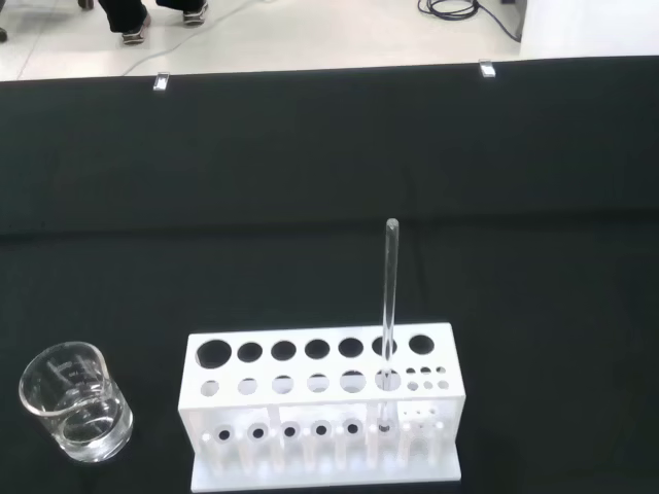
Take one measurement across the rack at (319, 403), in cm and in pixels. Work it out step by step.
Real span ~ 22.7 cm
Edges: (179, 413), (463, 401)
Apparent span = sqrt((463 - 179)**2 + (413 - 401)**2) = 284 px
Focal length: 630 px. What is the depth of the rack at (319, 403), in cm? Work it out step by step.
Distance = focal length * real span / apparent span = 630 * 22.7 / 284 = 50.4 cm
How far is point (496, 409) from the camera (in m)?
0.586
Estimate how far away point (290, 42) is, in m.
2.420
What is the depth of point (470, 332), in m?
0.644
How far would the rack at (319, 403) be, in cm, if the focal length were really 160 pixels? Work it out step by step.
Distance = focal length * real span / apparent span = 160 * 22.7 / 284 = 12.8 cm
